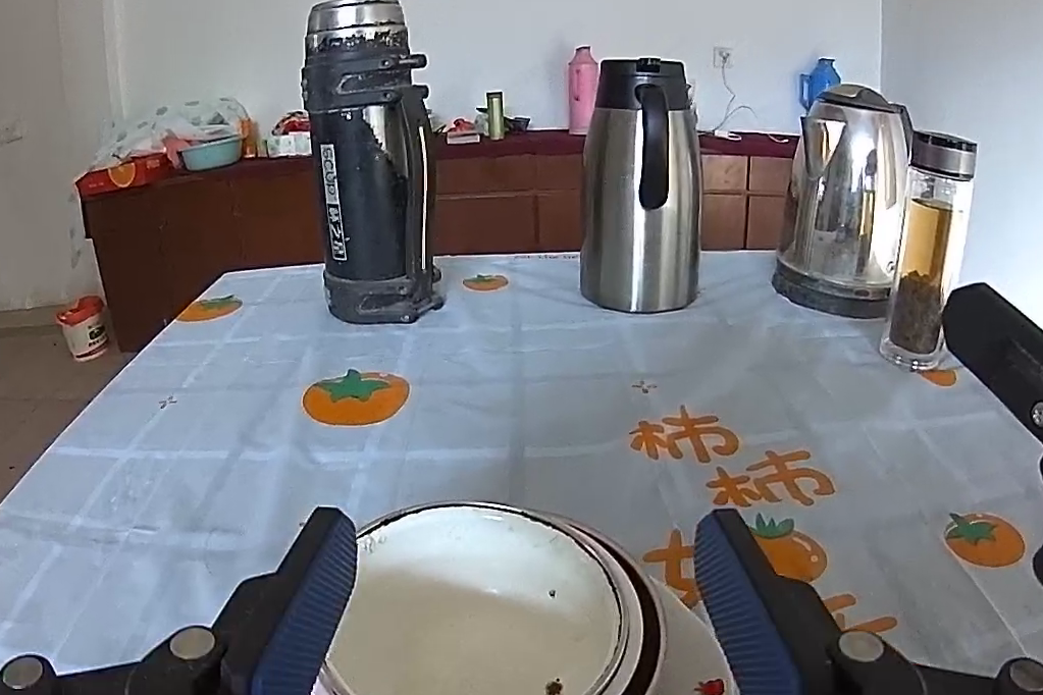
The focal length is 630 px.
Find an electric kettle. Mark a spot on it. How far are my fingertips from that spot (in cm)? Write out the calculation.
Where the fingertips would meet: at (521, 518), depth ~ 13.1 cm
Electric kettle: at (642, 160), depth ~ 53.4 cm
Ahead = object depth - fingertip depth = 53.4 - 13.1 = 40.3 cm
Right of the fingertips ~ 10.8 cm
Down from the fingertips ~ -20.8 cm
Straight-line distance = sqrt(ahead**2 + right**2 + down**2) = sqrt(40.3**2 + 10.8**2 + (-20.8)**2) = 46.6 cm
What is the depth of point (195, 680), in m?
0.07
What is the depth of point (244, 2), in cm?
227.2
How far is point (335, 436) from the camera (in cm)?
44.9
